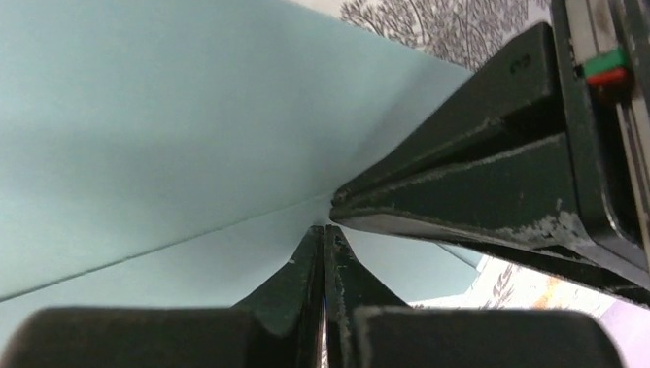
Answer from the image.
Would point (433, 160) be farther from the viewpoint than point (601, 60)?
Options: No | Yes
Yes
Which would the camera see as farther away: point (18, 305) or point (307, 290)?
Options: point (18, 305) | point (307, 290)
point (18, 305)
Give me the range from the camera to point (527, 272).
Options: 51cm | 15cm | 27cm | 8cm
27cm
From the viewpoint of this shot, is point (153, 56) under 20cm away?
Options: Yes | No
Yes
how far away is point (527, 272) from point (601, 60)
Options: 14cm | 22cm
22cm
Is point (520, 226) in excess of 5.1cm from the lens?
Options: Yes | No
Yes
